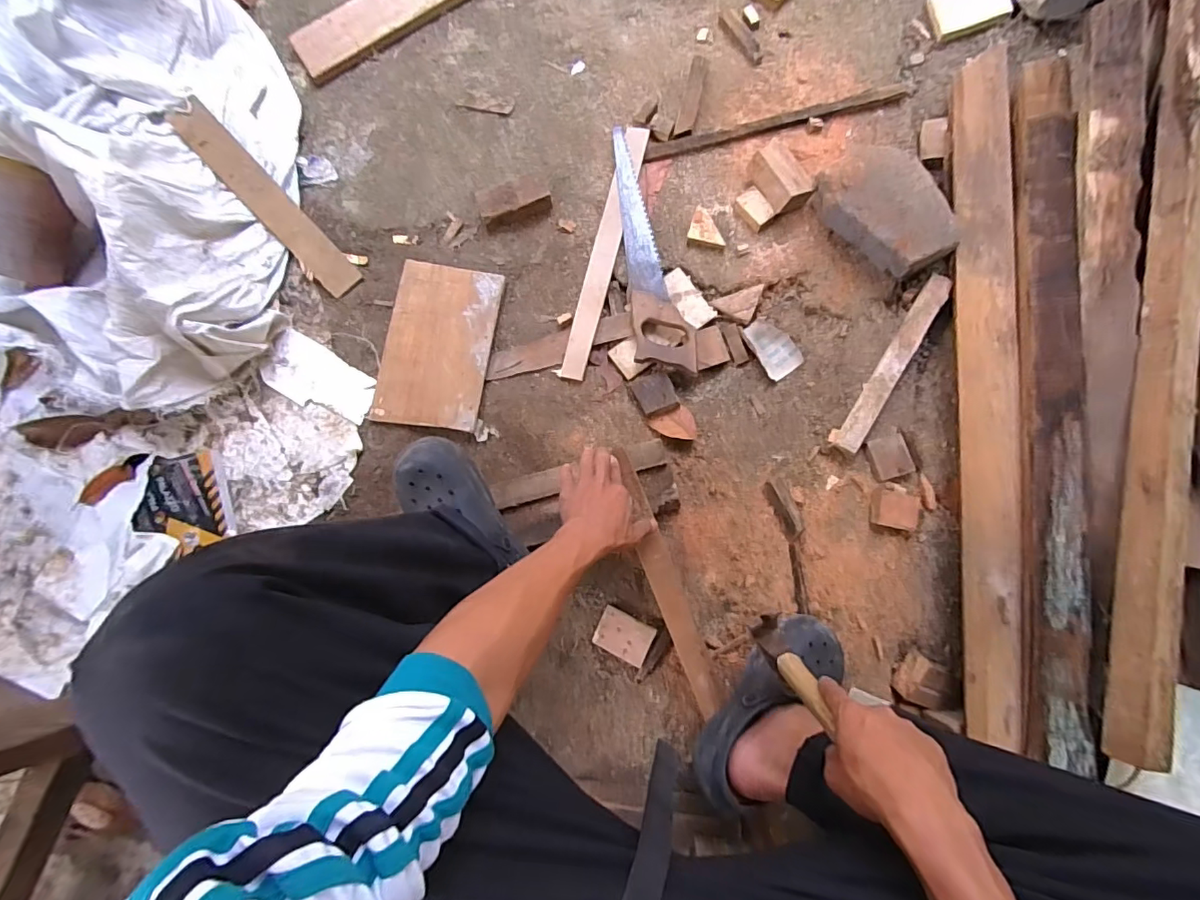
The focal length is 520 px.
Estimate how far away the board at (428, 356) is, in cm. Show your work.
Edges: (455, 267), (422, 427)
Actual span ≈ 26.4 cm
Span in pixels = √((455 - 422)² + (427 - 267)²) = 163 px
Distance = focal length · actual span / span in pixels = 520 · 26.4 / 163 = 84.2 cm
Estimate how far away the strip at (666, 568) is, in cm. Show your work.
Edges: (613, 451), (714, 711)
Actual span ≈ 36.8 cm
Span in pixels = √((714 - 613)² + (711 - 451)²) = 279 px
Distance = focal length · actual span / span in pixels = 520 · 36.8 / 279 = 68.6 cm
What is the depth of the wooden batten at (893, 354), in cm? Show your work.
Edges: (948, 278), (838, 450)
Actual span ≈ 30.5 cm
Span in pixels = √((948 - 838)² + (450 - 278)²) = 204 px
Distance = focal length · actual span / span in pixels = 520 · 30.5 / 204 = 77.7 cm
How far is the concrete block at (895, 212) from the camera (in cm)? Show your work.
Edges: (844, 156), (927, 266)
Actual span ≈ 20.9 cm
Span in pixels = √((927 - 844)² + (266 - 156)²) = 138 px
Distance = focal length · actual span / span in pixels = 520 · 20.9 / 138 = 78.8 cm
